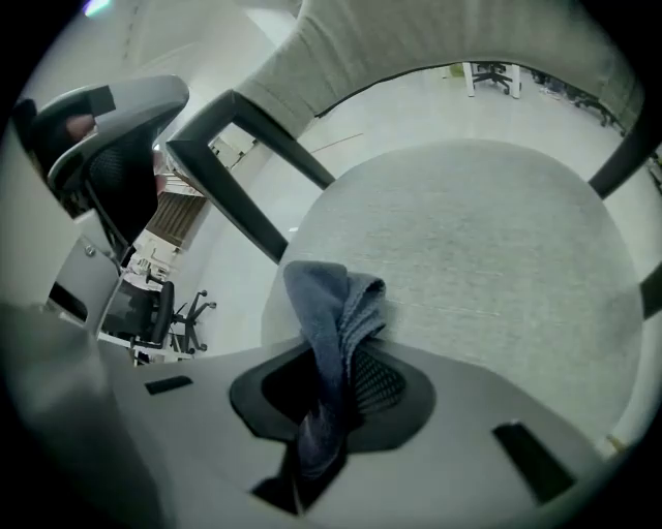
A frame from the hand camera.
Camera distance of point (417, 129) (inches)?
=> About 33.9 in.
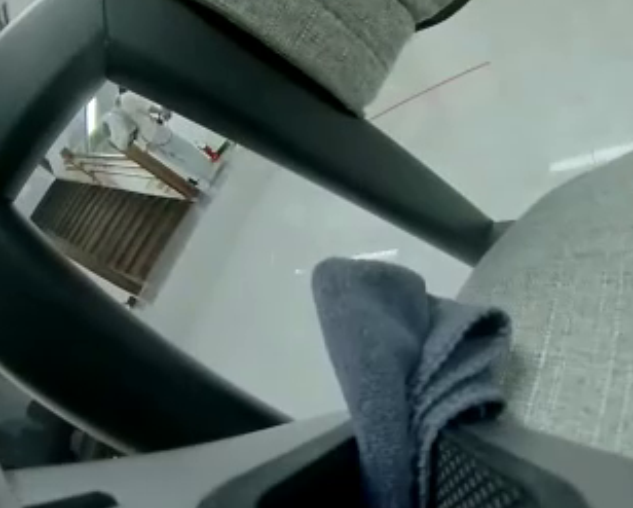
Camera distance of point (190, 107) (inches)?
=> About 4.1 in.
